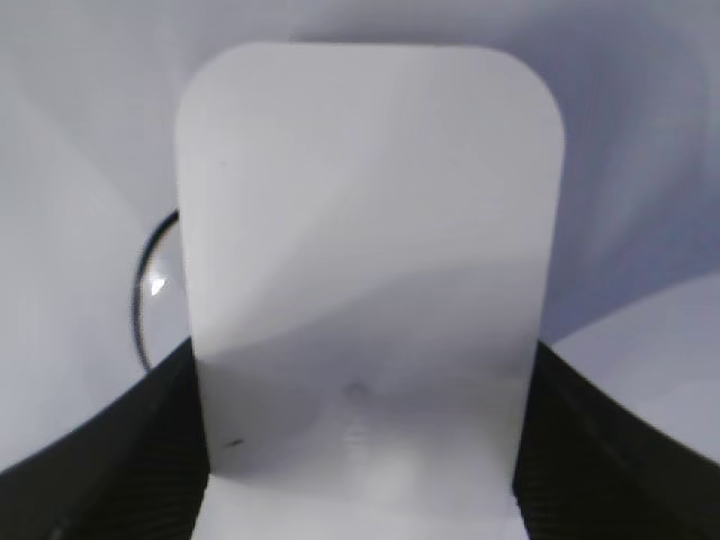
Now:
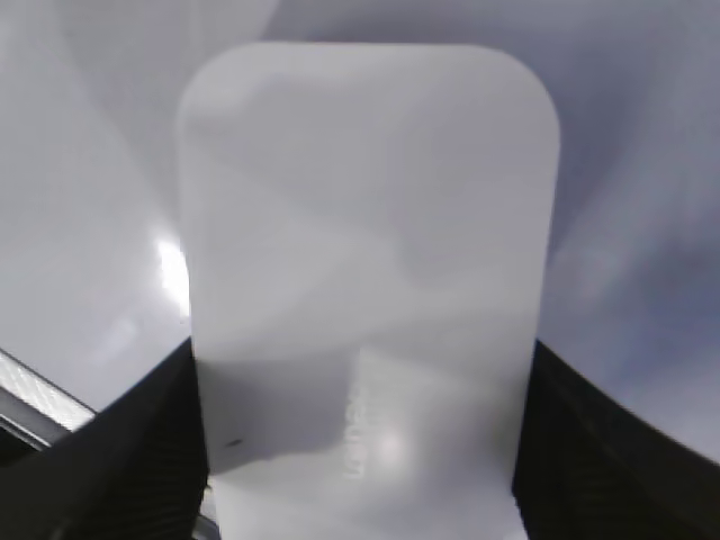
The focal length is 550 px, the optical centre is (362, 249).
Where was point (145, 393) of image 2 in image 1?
on the gripper
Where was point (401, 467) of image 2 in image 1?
hidden
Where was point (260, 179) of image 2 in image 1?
out of view
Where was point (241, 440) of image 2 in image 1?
moved
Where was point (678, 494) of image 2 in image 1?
on the gripper
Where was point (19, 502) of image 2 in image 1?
on the gripper
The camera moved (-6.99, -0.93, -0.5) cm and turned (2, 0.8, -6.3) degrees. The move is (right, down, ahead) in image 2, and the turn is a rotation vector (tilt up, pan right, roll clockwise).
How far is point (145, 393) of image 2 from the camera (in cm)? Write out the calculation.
Same point in image 1: it moves with the camera, so can't triangulate
Depth ~ 9.0 cm
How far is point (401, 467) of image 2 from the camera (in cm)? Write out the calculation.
Same point in image 1: hidden, so can't triangulate
Depth ~ 11.0 cm
